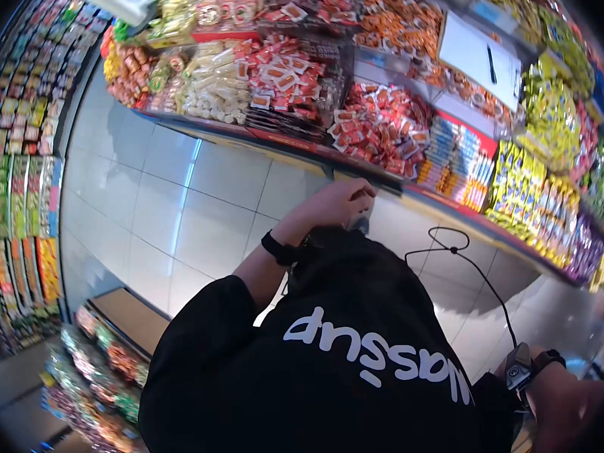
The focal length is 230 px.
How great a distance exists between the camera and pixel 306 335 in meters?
0.226

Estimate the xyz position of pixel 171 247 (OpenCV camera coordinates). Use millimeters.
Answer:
(-1063, 172, 1681)

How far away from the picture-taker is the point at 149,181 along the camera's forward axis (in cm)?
165.5

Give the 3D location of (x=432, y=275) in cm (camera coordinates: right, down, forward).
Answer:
(93.3, 34.6, 144.6)

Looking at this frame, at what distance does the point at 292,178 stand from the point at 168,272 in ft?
4.201

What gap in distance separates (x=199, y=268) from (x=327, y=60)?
164.5cm

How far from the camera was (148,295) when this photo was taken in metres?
1.748

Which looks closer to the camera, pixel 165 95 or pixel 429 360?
pixel 429 360

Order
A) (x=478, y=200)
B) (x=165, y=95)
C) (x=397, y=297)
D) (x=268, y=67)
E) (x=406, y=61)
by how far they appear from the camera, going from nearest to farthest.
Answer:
(x=397, y=297)
(x=406, y=61)
(x=268, y=67)
(x=478, y=200)
(x=165, y=95)

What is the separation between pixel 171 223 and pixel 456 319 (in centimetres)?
241.5

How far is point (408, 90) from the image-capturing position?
0.611 m

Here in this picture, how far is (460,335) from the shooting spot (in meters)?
1.471

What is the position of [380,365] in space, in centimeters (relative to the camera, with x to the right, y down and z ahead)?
(8.3, 14.4, 20.1)

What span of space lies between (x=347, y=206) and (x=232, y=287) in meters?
0.224

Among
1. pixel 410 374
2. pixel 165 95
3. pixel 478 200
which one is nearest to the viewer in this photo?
pixel 410 374

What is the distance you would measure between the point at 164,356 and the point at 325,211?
1.010 ft

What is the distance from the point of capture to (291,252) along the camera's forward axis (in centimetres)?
37.5

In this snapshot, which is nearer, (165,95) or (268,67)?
(268,67)

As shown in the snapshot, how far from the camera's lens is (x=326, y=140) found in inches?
26.85

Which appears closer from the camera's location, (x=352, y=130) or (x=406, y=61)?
(x=406, y=61)

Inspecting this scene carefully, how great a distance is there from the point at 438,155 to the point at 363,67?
1.269ft

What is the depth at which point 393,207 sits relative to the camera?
140.6 centimetres

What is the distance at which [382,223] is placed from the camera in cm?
141.8
